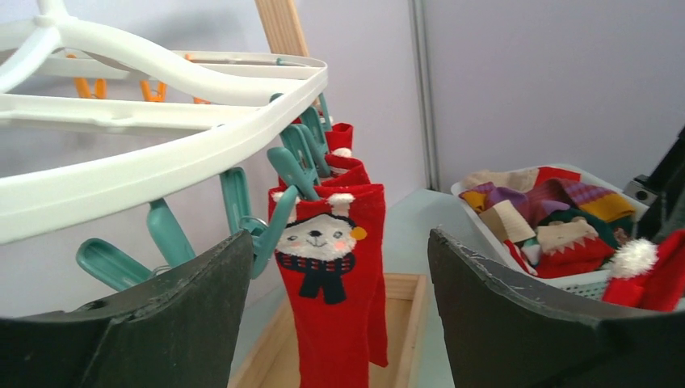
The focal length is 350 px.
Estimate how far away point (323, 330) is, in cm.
27.6
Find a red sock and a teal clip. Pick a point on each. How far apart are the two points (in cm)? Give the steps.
Red sock: at (331, 236), depth ≈ 24.3 cm
Teal clip: at (172, 242), depth ≈ 11.7 cm
Offset across the image ≈ 5.1 cm
Depth offset = 24.3 - 11.7 = 12.6 cm
Straight-line distance = √(offset across the image² + depth offset²) = √(5.1² + 12.6²) = 13.6 cm
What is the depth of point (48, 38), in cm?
21.5
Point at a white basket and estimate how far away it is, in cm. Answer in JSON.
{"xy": [586, 284], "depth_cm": 45.3}
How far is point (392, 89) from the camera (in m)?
0.843
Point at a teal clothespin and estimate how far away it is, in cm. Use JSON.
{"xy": [110, 266], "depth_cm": 12.1}
